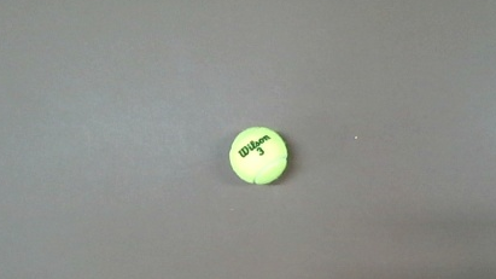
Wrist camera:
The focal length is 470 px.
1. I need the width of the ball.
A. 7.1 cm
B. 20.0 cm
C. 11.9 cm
A
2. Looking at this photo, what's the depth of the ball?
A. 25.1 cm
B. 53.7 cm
B
